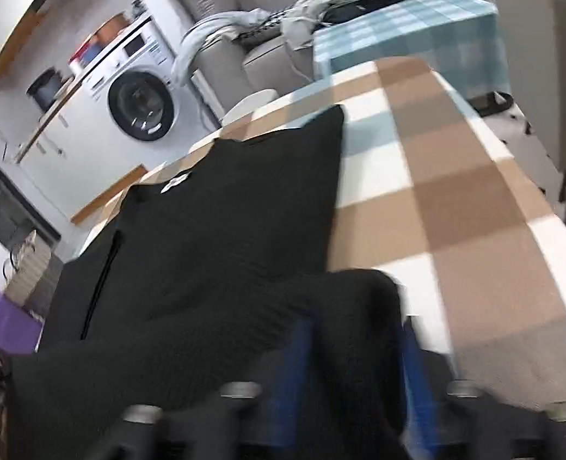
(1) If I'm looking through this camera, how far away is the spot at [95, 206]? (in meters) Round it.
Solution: Close to 2.54 meters.
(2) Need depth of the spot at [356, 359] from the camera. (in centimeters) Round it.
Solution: Roughly 13 centimeters from the viewpoint.
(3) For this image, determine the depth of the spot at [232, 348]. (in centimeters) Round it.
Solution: It's 17 centimeters away.
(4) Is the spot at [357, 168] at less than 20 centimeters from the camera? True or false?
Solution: false
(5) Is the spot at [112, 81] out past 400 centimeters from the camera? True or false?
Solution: false
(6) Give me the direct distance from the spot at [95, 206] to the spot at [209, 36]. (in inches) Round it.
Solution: About 70 inches, straight-line.
